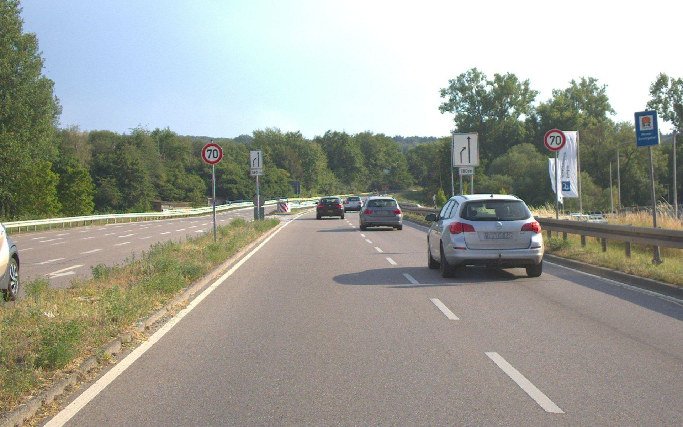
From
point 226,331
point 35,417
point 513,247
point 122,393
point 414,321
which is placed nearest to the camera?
point 35,417

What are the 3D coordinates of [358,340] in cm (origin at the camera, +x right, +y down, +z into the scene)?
(20, 136, 1274)

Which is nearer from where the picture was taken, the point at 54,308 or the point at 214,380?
the point at 214,380

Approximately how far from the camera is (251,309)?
16.3 metres

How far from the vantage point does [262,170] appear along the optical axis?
59317 mm

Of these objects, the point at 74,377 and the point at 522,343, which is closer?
the point at 74,377

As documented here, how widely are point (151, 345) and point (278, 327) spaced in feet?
7.13

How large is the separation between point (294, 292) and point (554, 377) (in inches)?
366

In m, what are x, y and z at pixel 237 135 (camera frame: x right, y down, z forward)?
(-2.87, -2.05, 34.38)

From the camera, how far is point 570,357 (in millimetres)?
11387

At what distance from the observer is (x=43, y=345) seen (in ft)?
36.1

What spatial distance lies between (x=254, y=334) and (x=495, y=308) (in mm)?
4142

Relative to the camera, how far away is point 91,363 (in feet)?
33.9

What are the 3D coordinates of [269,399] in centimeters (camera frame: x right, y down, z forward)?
(-53, 142, 916)

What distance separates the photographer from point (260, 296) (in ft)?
60.3

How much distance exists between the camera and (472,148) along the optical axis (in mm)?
58979

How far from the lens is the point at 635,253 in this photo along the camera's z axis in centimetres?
2550

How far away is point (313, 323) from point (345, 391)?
4.98 m

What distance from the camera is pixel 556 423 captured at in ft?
26.6

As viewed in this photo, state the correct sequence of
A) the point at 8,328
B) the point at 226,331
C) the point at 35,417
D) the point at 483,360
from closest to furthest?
1. the point at 35,417
2. the point at 483,360
3. the point at 8,328
4. the point at 226,331

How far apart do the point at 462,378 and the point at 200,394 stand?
2252 mm

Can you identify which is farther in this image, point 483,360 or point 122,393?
point 483,360

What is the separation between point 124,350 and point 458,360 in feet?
10.2
